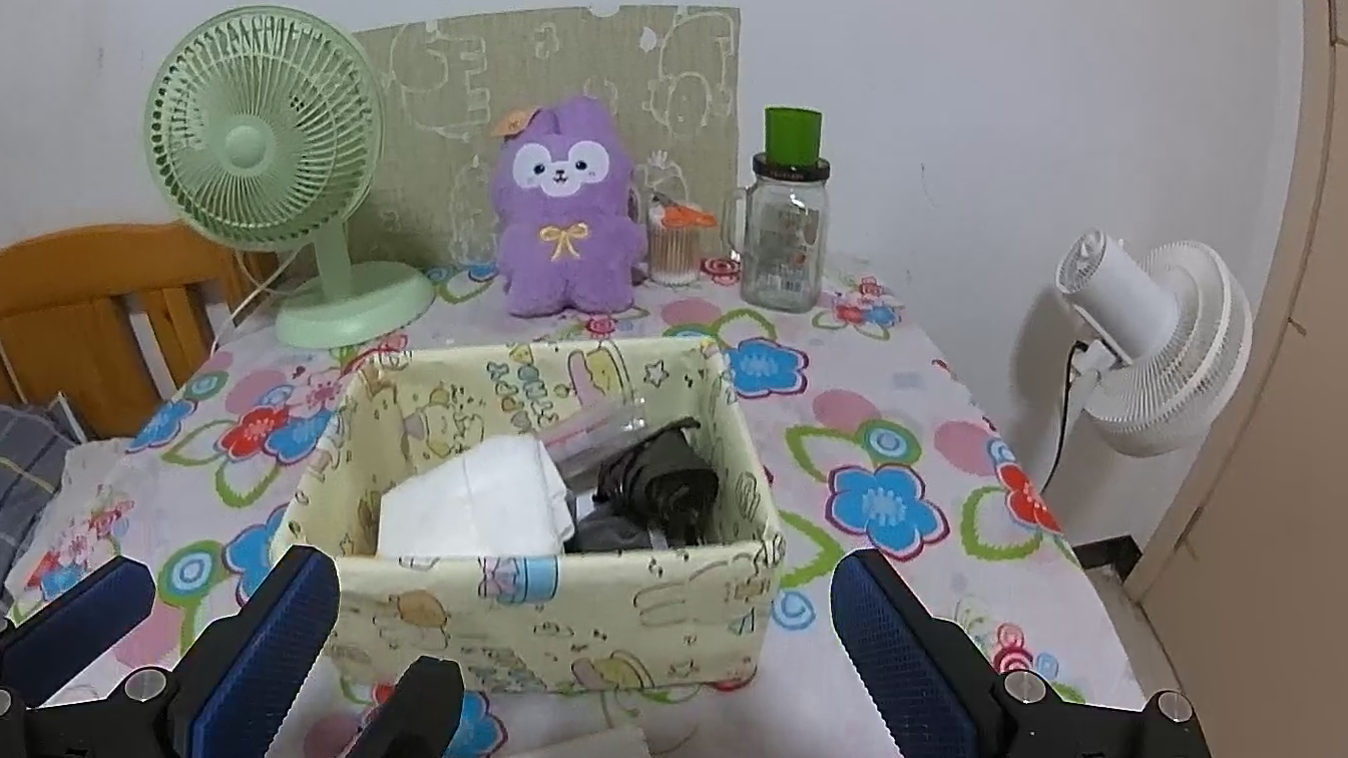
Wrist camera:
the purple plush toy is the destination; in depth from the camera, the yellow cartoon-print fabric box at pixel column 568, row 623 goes farther
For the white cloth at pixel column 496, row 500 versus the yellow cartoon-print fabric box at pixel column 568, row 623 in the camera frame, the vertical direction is up.
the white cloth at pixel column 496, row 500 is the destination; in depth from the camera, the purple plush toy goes closer
